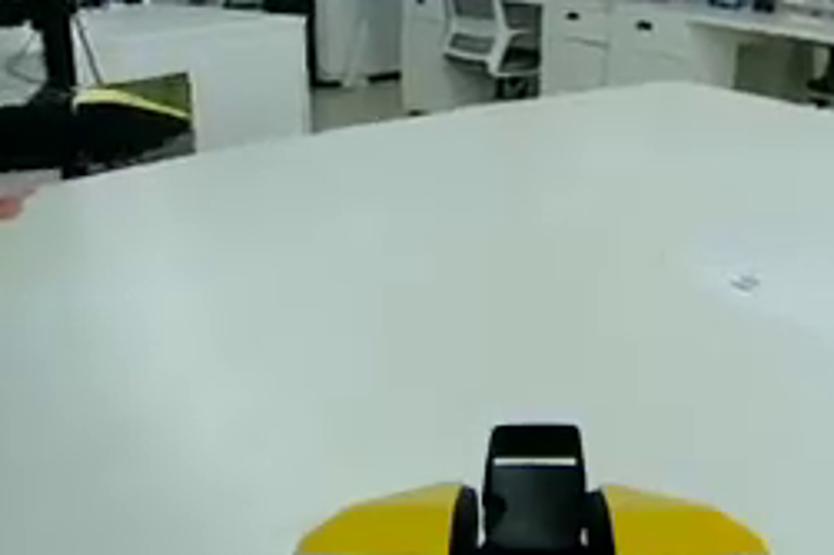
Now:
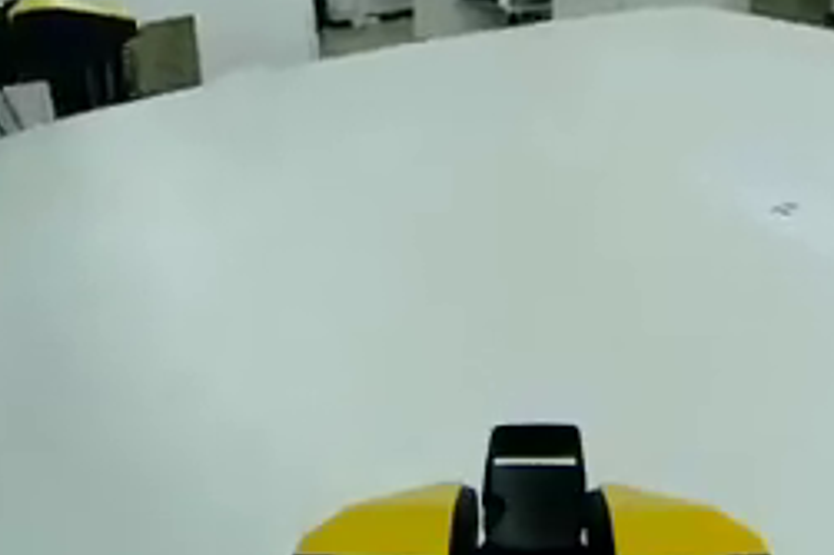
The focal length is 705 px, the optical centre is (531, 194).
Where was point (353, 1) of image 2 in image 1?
[344, 62]
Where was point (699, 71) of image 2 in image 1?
[681, 149]
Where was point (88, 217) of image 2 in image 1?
[106, 277]
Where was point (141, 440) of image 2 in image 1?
[174, 485]
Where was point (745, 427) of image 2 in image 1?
[713, 480]
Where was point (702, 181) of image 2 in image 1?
[681, 258]
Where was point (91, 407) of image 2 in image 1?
[124, 455]
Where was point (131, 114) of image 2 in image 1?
[139, 179]
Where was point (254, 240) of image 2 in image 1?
[267, 307]
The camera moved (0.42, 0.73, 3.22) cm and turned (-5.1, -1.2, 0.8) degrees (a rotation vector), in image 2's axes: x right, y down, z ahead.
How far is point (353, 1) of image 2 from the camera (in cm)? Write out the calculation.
Match in image 1: (344, 62)
Lens distortion: too large to triangulate
Estimated depth ~ 448.6 cm
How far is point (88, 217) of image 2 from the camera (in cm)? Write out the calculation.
Match in image 1: (106, 277)
Lens distortion: too large to triangulate
Estimated depth ~ 34.0 cm
